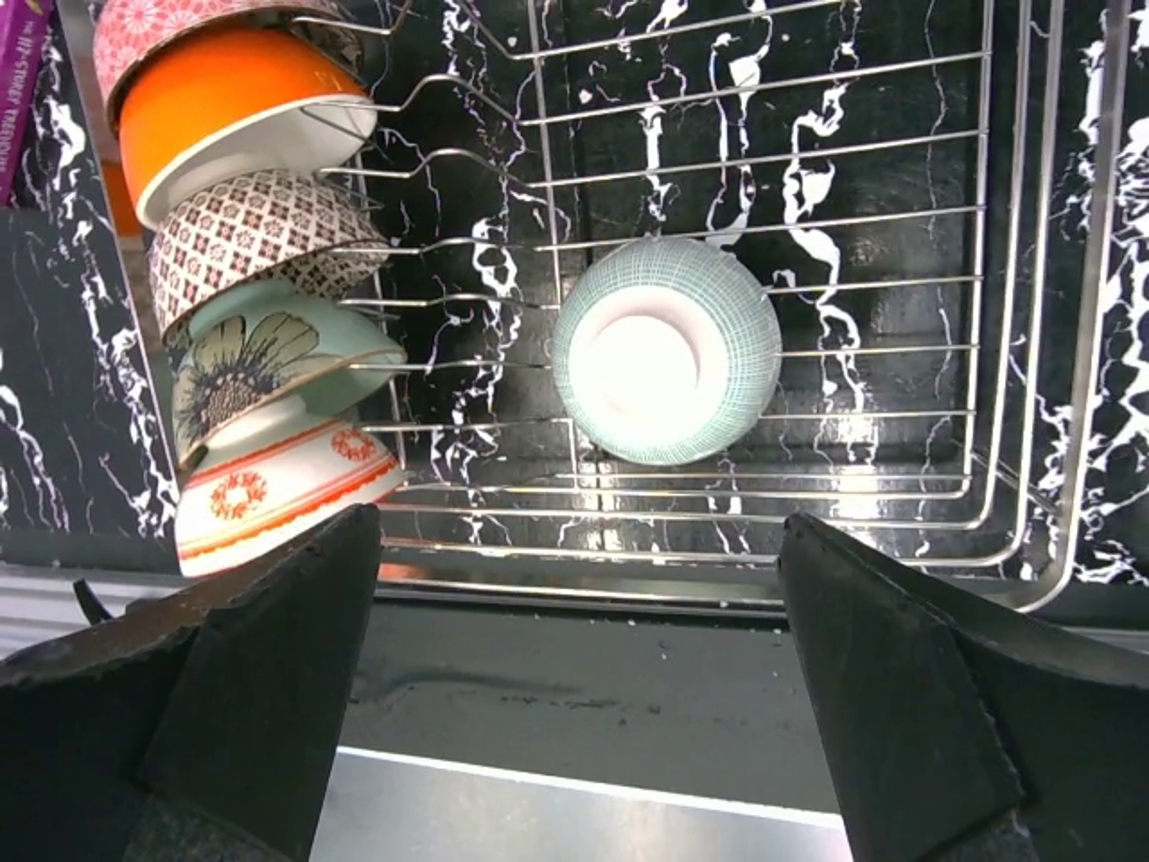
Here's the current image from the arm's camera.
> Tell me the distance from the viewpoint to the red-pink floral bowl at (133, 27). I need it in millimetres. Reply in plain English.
The z-distance from the camera to the red-pink floral bowl at (133, 27) is 265 millimetres.
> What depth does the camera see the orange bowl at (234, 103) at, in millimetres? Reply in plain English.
Relative to the camera, the orange bowl at (234, 103) sits at a depth of 270 millimetres.
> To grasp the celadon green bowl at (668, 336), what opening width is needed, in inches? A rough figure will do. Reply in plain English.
The breadth of the celadon green bowl at (668, 336) is about 4 inches.
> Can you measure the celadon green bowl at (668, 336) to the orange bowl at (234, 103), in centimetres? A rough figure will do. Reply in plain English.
Measured in 3D, the distance from the celadon green bowl at (668, 336) to the orange bowl at (234, 103) is 19 centimetres.
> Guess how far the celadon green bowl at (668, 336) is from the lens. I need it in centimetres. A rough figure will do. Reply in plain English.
The celadon green bowl at (668, 336) has a depth from the camera of 29 centimetres.
